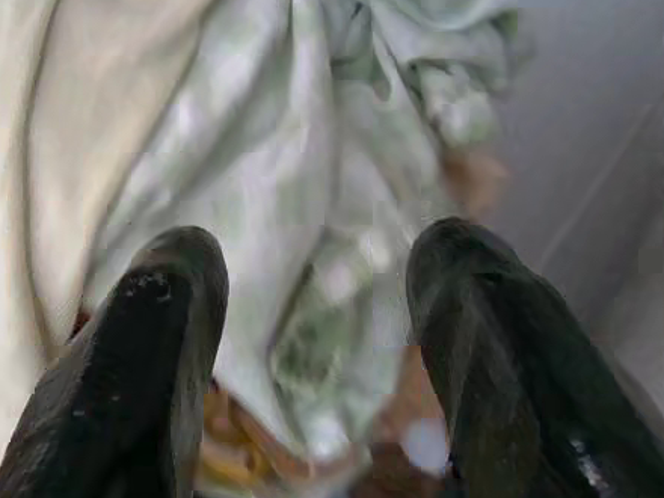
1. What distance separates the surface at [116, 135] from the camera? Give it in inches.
7.3 in
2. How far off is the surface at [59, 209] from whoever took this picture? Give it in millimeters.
180 mm
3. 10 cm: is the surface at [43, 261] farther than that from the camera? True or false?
true
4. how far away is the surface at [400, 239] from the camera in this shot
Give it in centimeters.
21.6 cm
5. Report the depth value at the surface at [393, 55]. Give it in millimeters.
224 mm
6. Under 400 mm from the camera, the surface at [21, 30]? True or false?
true
